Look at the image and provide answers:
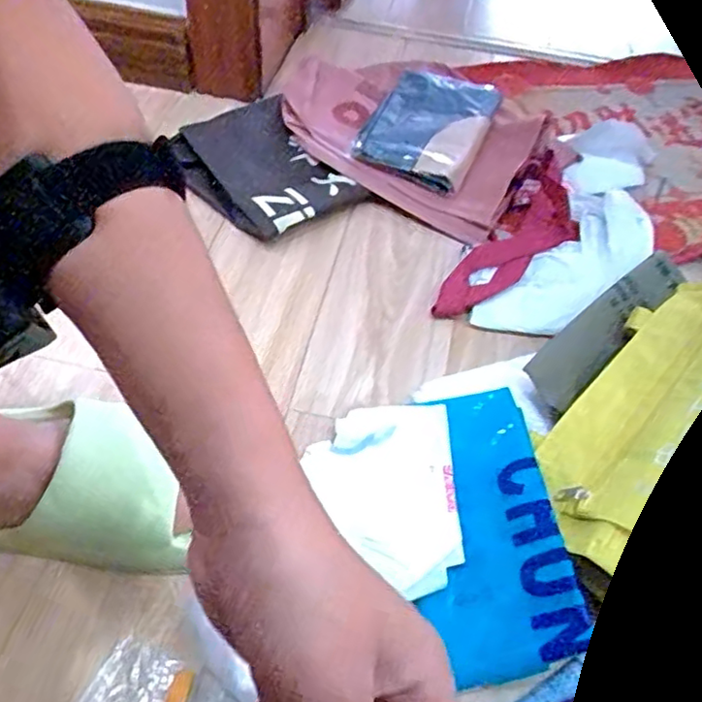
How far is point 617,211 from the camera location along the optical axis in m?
0.66

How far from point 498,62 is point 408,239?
0.39m

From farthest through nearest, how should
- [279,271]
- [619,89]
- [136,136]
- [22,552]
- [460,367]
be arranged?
[619,89] > [279,271] > [460,367] > [22,552] > [136,136]

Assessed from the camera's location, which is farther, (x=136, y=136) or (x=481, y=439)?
(x=481, y=439)

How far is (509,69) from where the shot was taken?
34.70 inches

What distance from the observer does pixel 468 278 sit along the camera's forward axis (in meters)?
0.63

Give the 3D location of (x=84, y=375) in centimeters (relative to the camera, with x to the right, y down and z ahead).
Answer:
(-22.4, 2.1, 54.2)

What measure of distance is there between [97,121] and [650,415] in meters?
0.40

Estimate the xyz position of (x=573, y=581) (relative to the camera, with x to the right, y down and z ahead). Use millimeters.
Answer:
(135, 140, 393)

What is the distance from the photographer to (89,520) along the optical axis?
1.334 ft

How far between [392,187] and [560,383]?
0.29m

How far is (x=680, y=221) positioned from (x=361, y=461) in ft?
1.53

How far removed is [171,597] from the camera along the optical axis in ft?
1.41

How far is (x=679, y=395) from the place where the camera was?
1.501ft

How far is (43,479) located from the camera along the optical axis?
15.63 inches

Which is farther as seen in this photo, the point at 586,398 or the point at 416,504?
the point at 586,398

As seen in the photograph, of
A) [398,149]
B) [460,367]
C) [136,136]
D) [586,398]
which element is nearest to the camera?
[136,136]

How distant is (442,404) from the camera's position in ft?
1.63

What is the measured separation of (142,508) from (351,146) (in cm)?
46.6

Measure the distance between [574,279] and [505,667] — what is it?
1.189 feet

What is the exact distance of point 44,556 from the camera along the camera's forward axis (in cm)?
43.8

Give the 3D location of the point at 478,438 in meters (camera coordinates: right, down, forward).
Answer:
(0.095, 0.065, 0.479)

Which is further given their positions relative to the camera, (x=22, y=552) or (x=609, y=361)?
(x=609, y=361)
